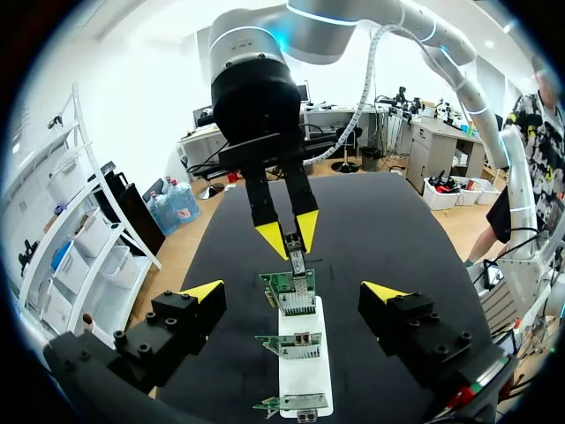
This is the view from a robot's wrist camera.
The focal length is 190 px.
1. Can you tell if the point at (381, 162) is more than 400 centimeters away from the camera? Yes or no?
No
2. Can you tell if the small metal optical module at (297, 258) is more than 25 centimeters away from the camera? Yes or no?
No
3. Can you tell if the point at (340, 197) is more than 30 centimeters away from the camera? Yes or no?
Yes
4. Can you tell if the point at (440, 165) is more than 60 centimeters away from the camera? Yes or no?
Yes
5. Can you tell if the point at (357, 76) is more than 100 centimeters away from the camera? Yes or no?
Yes
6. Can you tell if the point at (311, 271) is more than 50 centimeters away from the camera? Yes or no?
No
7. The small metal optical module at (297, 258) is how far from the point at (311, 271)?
It comes to 4.2 centimeters.
